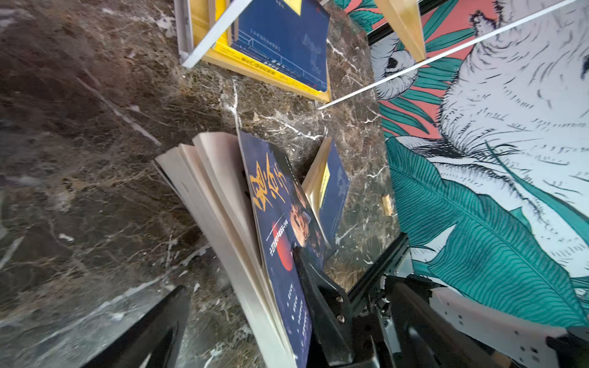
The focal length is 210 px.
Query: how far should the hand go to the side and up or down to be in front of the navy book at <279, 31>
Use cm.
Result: left 1 cm, up 13 cm
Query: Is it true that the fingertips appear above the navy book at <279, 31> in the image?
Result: no
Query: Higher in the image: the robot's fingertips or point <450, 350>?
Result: the robot's fingertips
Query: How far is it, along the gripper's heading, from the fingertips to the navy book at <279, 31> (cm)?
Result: 29 cm
